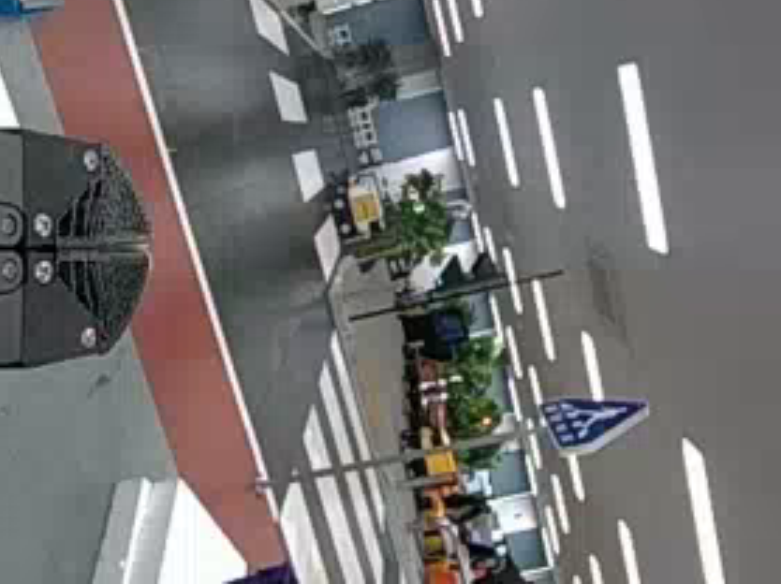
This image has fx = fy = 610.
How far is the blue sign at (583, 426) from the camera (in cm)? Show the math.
True span ≈ 37.2 cm
Edge pixels: (549, 426), (630, 426)
Apparent span = 630 − 549 = 81 px
Depth = focal length × true span ÷ apparent span = 610 × 37.2 ÷ 81 = 280.1 cm
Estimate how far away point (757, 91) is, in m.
2.650
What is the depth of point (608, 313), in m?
5.782
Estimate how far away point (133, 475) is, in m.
2.083
